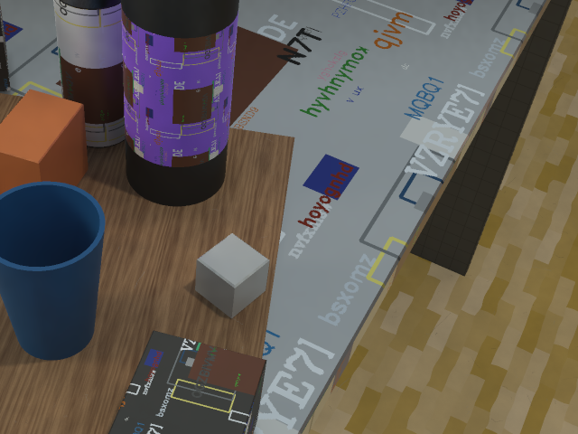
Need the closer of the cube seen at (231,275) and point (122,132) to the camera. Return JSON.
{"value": "cube seen at (231,275)"}
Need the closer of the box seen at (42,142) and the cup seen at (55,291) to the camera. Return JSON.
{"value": "cup"}
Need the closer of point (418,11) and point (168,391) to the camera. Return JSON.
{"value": "point (168,391)"}
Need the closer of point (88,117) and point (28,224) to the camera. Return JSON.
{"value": "point (28,224)"}
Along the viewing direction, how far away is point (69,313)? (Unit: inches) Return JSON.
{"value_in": 20.8}
